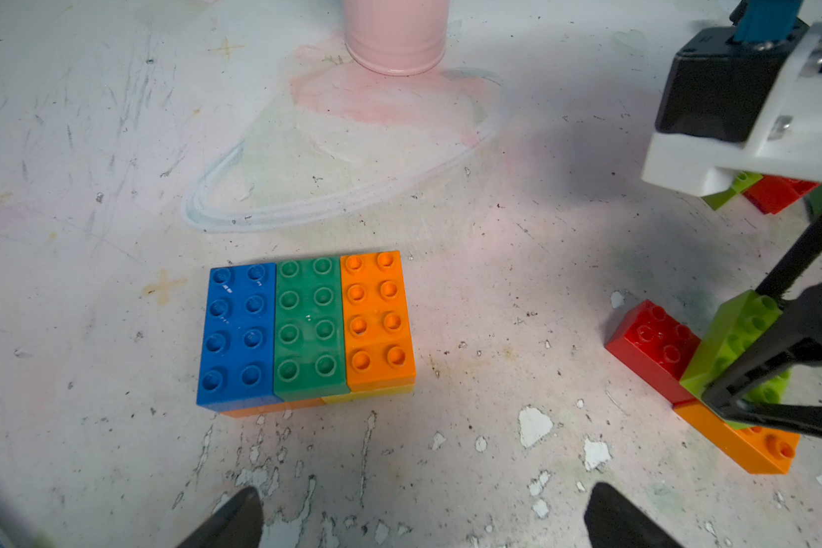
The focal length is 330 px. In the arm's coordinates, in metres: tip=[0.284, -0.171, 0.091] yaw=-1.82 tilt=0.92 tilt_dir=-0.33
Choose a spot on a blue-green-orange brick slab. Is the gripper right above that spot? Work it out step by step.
Blue-green-orange brick slab: at (307, 332)
Going straight down, the gripper lands at: (408, 480)
Offset right in the image ≈ -0.051 m
Offset up in the image ≈ 0.059 m
Image right, in the arm's axes = (cos(yaw), sin(yaw)) = (cos(-1.82), sin(-1.82)) = (-0.247, -0.969)
Image up, in the arm's axes = (-sin(yaw), cos(yaw)) = (0.969, -0.247)
Move = offset right * image right + offset up * image up = -0.051 * (-0.247, -0.969) + 0.059 * (0.969, -0.247) = (0.070, 0.035) m
Goal = tip + move = (0.284, -0.171) + (0.070, 0.035) = (0.354, -0.136) m
Length of the move = sqrt(0.070^2 + 0.035^2) = 0.078 m
Lined up (within 0.02 m)? 0.078 >= 0.02, so no
